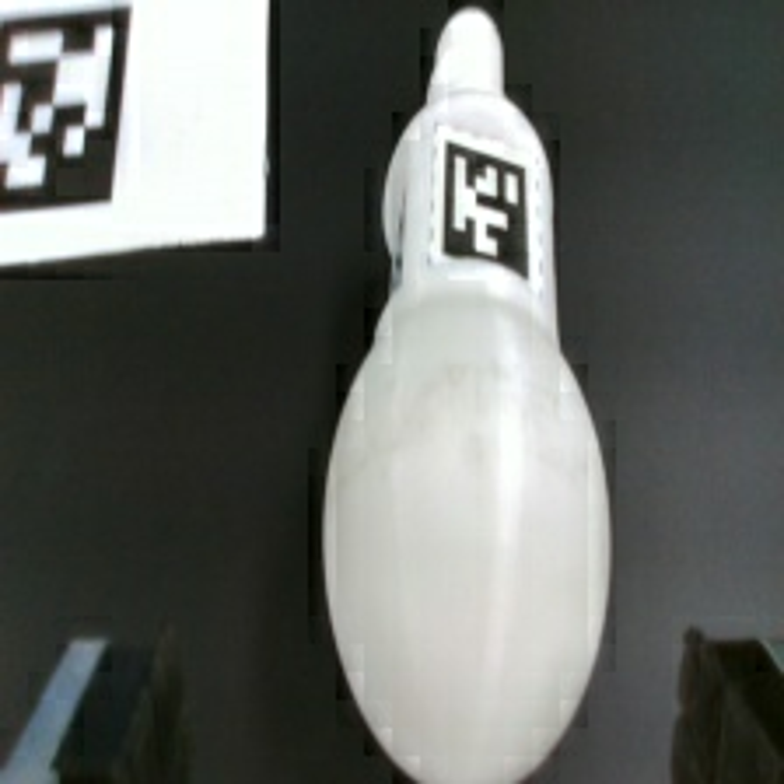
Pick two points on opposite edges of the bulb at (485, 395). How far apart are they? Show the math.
Actual span ≈ 4.6 cm
Edge pixels: (348, 395), (582, 395)
Apparent span = 582 − 348 = 234 px
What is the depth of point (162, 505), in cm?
15.5
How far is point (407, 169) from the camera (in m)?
0.14
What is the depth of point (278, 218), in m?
0.18
